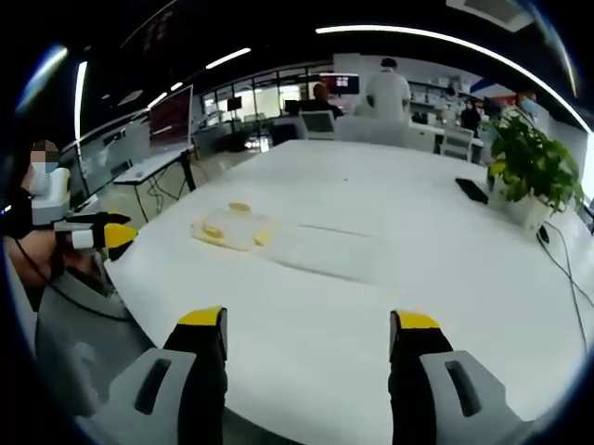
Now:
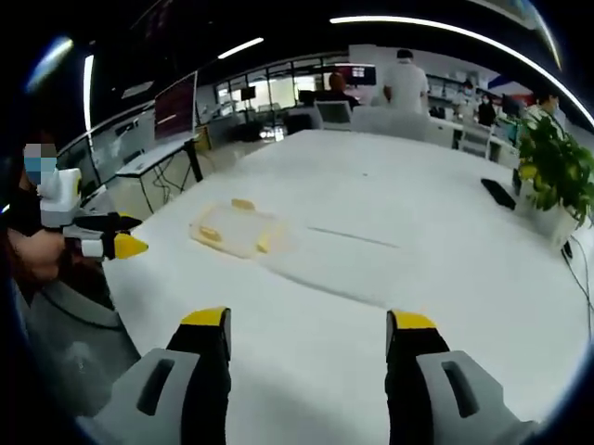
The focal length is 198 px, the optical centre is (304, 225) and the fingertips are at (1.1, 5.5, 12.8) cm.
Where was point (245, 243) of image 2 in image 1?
[244, 238]
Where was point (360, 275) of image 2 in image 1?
[347, 261]
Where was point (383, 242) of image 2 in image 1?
[366, 234]
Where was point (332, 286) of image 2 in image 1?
[323, 270]
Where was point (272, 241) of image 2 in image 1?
[267, 236]
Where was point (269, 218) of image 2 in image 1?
[263, 218]
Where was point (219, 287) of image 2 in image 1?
[220, 280]
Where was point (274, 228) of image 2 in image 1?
[268, 226]
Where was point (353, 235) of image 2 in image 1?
[340, 230]
